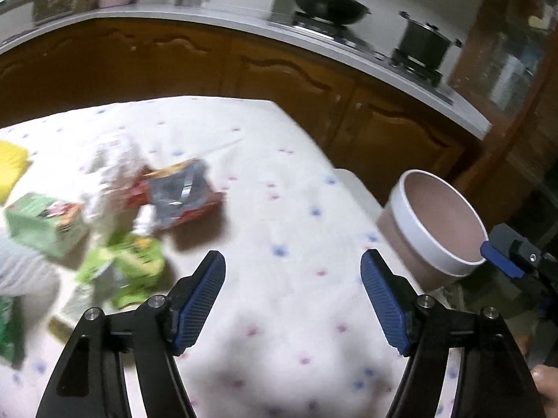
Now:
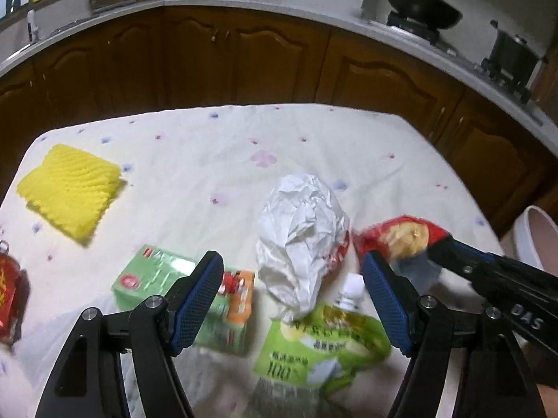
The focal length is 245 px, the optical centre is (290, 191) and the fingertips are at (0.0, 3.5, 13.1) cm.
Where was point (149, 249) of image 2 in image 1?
[30, 194]
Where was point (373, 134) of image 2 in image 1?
[226, 114]
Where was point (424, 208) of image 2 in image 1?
[257, 169]
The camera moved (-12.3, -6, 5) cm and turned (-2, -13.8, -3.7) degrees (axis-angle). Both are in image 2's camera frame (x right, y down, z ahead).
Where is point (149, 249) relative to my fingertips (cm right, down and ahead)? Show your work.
Match in image 1: (30, 194)
Lens distortion: too large to triangulate
Depth: about 14.6 cm
Right of the camera: about -9.8 cm
Down from the camera: about 4.1 cm
From the fingertips = (right, down, depth) - fingertips = (-9.8, 4.1, 14.6) - (0.0, 3.5, 13.1) = (-9.8, 0.6, 1.5) cm
Between the fingers? no
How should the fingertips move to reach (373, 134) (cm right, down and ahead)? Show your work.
Match in image 1: (226, 114)
Lens distortion: too large to triangulate
Depth: about 33.5 cm
Right of the camera: about 12.0 cm
Down from the camera: about -8.2 cm
From the fingertips = (right, down, depth) - fingertips = (12.0, -8.2, 33.5) - (0.0, 3.5, 13.1) = (12.0, -11.7, 20.4) cm
Between the fingers? no
